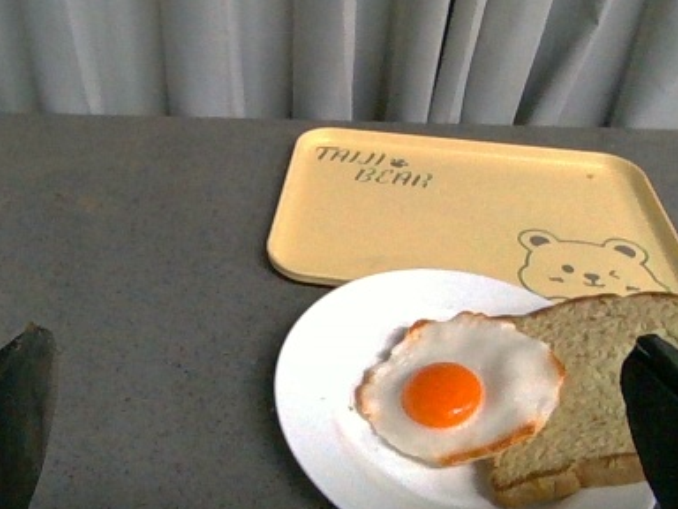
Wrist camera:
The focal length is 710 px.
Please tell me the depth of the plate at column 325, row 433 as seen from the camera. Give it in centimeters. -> approximately 37.9 cm
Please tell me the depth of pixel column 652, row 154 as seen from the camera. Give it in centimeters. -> approximately 70.4 cm
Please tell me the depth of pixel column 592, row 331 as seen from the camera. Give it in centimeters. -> approximately 38.4 cm
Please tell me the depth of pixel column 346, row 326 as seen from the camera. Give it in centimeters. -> approximately 43.9 cm
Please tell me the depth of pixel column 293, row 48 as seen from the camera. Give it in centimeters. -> approximately 67.7 cm
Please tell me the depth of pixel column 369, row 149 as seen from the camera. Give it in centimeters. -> approximately 67.2 cm
